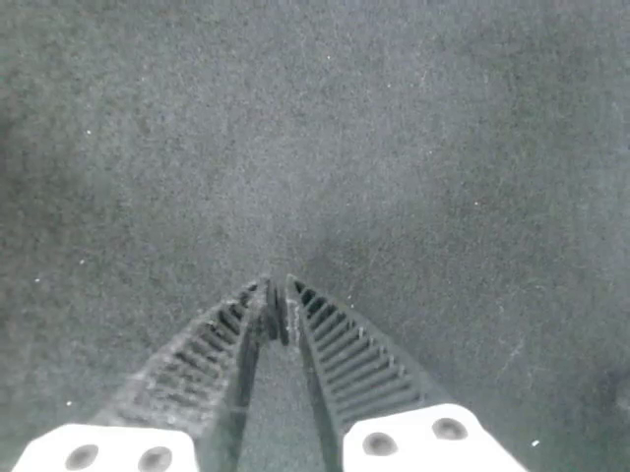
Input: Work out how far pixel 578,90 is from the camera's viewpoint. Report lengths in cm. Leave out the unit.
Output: 18.1
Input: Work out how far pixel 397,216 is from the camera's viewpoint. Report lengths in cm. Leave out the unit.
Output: 17.5
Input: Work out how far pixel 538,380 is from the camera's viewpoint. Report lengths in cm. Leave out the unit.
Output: 17.3
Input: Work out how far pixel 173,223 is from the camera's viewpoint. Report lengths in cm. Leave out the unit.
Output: 17.1
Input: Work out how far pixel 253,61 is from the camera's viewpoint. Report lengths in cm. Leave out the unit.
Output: 17.6
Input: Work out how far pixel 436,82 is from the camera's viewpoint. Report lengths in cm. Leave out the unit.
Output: 17.9
